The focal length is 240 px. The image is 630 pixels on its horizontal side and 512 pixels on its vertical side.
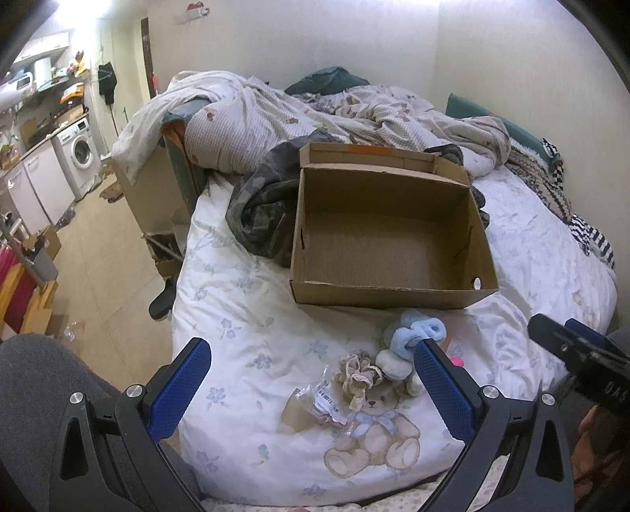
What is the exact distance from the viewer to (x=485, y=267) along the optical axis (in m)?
0.296

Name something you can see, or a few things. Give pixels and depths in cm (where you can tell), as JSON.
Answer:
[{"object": "beige lace scrunchie", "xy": [356, 372]}, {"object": "clear packet", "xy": [321, 402]}, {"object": "washing machine", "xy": [80, 154]}, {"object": "dark camouflage garment", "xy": [263, 209], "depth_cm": 41.7}]

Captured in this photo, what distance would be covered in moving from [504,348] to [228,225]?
536 mm

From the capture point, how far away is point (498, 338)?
0.983ft

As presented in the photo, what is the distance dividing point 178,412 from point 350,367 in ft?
0.703

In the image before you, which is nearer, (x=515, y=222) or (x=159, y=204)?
(x=515, y=222)

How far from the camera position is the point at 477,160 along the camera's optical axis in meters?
0.679

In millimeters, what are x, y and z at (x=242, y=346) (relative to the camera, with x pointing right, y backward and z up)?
(-93, -303, -105)

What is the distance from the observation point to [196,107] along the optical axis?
490 mm

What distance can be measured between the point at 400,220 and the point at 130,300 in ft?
3.734

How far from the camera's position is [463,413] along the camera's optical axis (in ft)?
0.199

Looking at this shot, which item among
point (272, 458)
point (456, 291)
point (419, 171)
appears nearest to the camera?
point (272, 458)

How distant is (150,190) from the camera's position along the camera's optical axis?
746 mm

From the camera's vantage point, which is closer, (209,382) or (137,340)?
(209,382)

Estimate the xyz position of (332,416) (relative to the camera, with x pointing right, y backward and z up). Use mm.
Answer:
(22, -228, -162)

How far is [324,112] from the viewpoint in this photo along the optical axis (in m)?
1.020

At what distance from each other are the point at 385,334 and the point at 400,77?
1.944 meters

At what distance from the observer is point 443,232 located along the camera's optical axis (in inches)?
16.35
